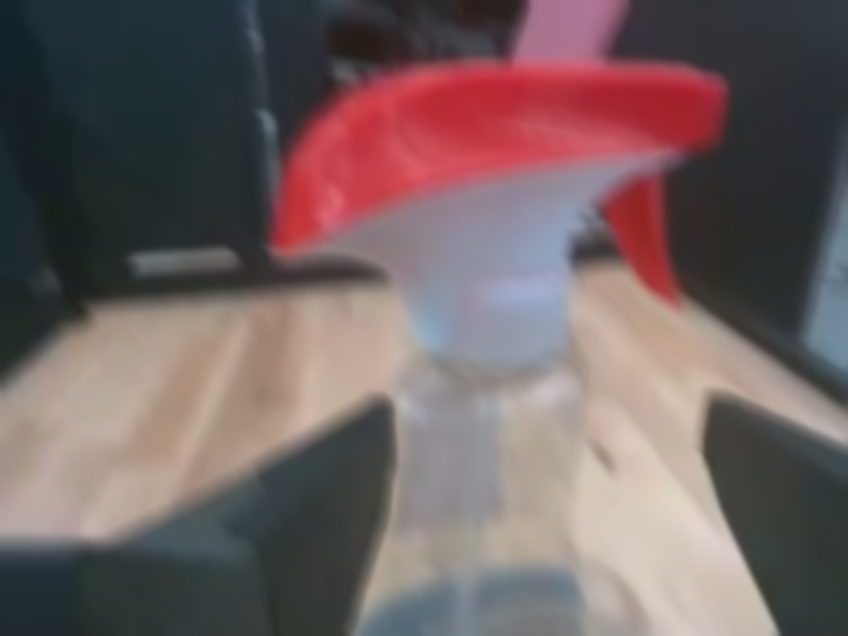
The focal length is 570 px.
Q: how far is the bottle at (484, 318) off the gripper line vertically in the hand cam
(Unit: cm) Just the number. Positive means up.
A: 1.3
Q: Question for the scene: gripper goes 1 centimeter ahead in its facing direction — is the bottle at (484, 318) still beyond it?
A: Yep
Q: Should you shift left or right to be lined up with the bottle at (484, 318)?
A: left
